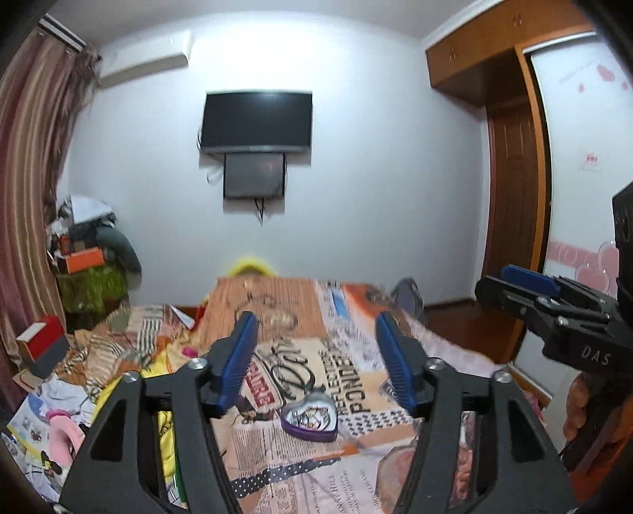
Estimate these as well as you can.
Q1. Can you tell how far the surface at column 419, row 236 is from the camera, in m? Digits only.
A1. 1.877

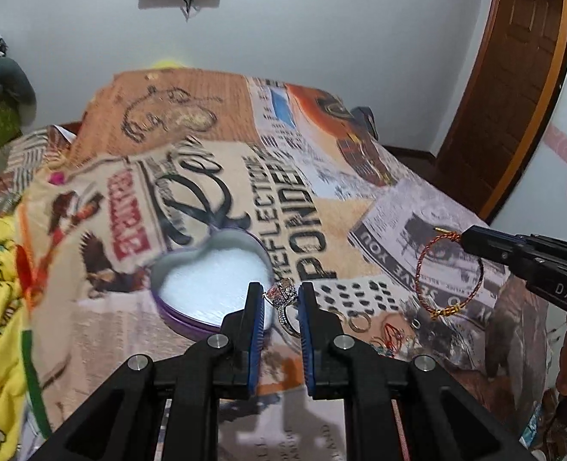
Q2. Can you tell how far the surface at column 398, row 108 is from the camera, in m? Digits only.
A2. 1.661

